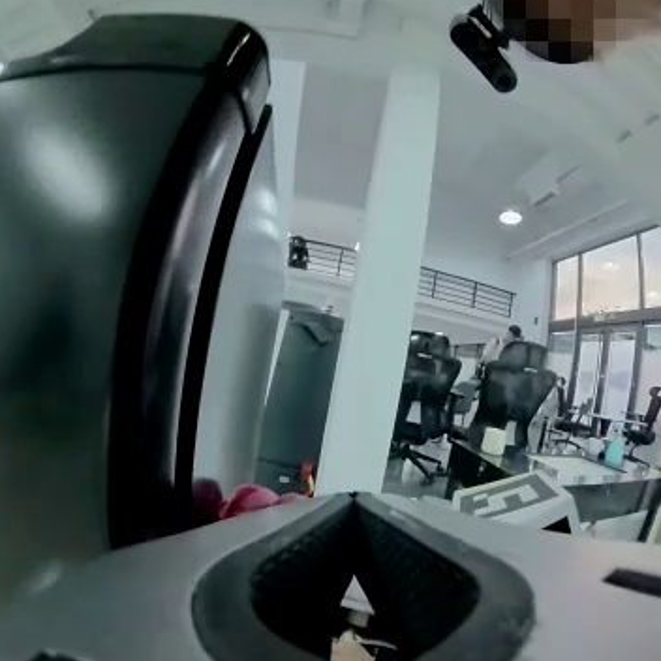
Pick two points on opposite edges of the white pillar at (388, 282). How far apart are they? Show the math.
Actual size ≈ 21.4 cm
Opposite edges: (355, 276), (416, 287)
Size in the image = √((416 - 355)² + (287 - 276)²) = 62 px
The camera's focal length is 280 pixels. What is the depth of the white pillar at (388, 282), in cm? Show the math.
Depth = focal length × actual size / size in the image = 280 × 21.4 / 62 = 96.6 cm
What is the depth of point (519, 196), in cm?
498.9
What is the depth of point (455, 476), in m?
1.101
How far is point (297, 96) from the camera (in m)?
2.260
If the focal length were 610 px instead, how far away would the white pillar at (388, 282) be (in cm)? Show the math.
Depth = focal length × actual size / size in the image = 610 × 21.4 / 62 = 210.5 cm
